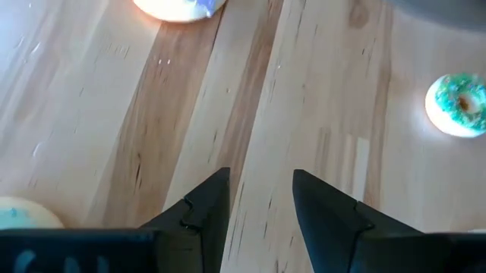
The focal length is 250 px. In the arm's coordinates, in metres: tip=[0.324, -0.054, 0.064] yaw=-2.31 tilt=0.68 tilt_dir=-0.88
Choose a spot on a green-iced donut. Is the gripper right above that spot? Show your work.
Green-iced donut: pixel (457, 105)
Where the gripper would land: (249, 195)
Gap right in the image ≈ 0.157 m
Gap up in the image ≈ 0.066 m
Image right, in the arm's axes = (cos(yaw), sin(yaw)) = (cos(-2.31), sin(-2.31)) = (-0.674, -0.739)
Image up, in the arm's axes = (-sin(yaw), cos(yaw)) = (0.739, -0.674)
Move = gap right * image right + gap up * image up = 0.157 * (-0.674, -0.739) + 0.066 * (0.739, -0.674) = (-0.057, -0.161) m
Target = tip + move = (0.324, -0.054) + (-0.057, -0.161) = (0.267, -0.215) m
Distance to move = sqrt((-0.057)^2 + (-0.161)^2) = 0.171 m
Lined up (within 0.02 m)? 0.171 >= 0.02, so no
